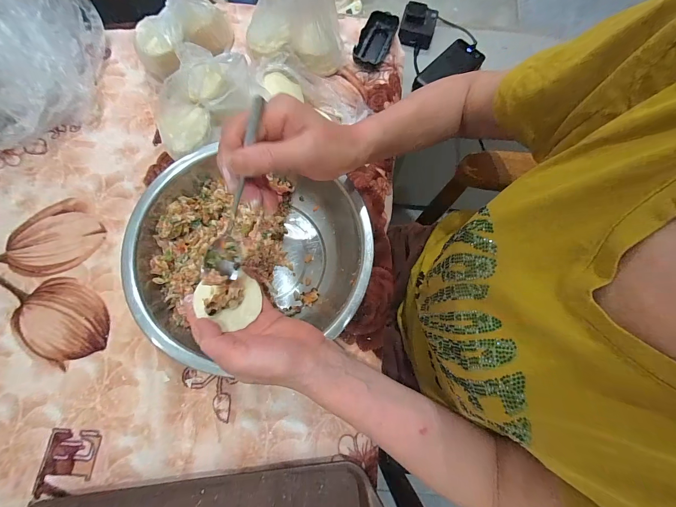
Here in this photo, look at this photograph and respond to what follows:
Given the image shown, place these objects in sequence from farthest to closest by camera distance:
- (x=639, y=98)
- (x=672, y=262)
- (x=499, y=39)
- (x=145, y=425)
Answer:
1. (x=499, y=39)
2. (x=145, y=425)
3. (x=639, y=98)
4. (x=672, y=262)

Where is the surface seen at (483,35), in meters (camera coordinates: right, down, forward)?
(0.330, -0.496, 0.657)

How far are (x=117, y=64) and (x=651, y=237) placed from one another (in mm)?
709

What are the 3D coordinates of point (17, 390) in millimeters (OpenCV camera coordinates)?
(-398, 170, 358)

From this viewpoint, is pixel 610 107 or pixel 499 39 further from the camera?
pixel 499 39

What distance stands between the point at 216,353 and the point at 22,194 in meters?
0.436

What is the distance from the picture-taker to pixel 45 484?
0.334 meters

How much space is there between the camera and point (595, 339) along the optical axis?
170 millimetres

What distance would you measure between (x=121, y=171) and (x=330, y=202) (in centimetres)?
32.2

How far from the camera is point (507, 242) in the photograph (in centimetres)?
21.8

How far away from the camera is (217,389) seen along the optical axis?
353 millimetres

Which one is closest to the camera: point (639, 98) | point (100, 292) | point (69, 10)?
point (639, 98)

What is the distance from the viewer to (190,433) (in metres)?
0.348

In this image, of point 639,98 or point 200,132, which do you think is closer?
point 639,98

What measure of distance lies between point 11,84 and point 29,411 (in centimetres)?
42.9

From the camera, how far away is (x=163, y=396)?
356mm

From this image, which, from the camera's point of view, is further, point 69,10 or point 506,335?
point 69,10

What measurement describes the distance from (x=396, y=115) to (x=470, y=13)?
986 mm

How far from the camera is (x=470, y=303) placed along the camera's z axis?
0.802ft

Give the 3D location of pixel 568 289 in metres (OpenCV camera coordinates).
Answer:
(0.149, 0.023, 0.187)

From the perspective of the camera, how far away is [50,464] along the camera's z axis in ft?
1.114

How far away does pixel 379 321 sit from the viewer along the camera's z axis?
38.8 centimetres

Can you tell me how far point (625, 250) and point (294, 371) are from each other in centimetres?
24.1
